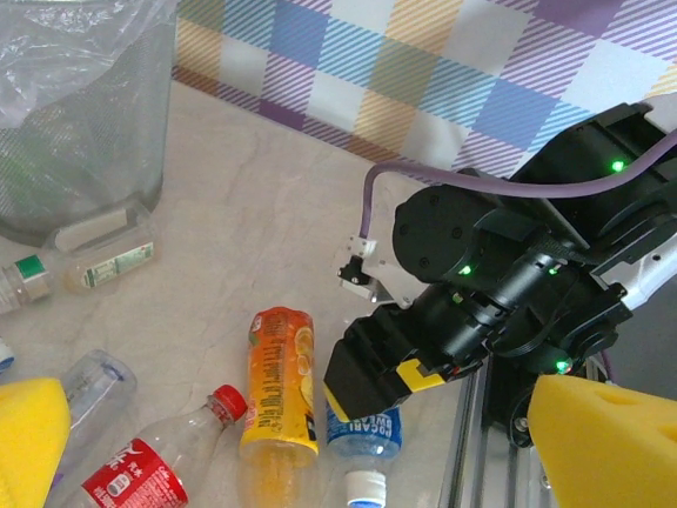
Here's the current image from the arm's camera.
Which side should I shove the red-labelled bottle @ <158, 472> from, right or left, so it slides out of the frame across the closer side edge? right
To lose sight of the red-labelled bottle @ <158, 472> as quickly as possible by panning, which way should the camera go, left or right? right
